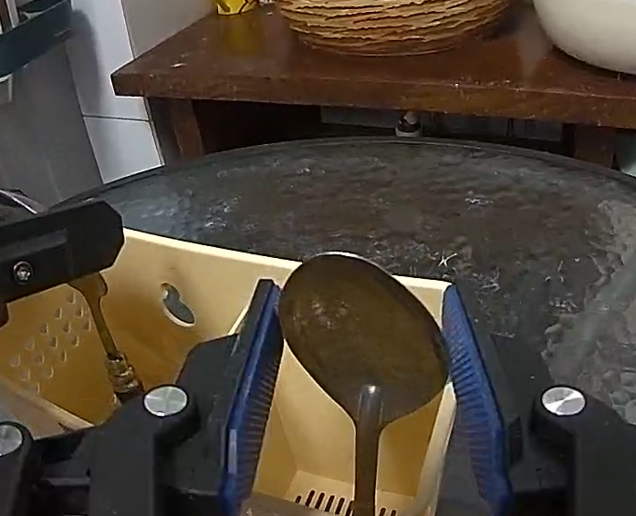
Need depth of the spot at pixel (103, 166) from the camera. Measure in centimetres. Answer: approx. 103.0cm
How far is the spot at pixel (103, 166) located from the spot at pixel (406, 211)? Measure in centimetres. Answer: approx. 77.8cm
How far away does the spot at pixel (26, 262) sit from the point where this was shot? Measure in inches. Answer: approx. 4.5in
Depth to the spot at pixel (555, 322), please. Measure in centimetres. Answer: approx. 32.6cm
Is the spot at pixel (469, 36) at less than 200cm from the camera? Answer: yes
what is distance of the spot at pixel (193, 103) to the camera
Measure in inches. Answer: approx. 31.4in
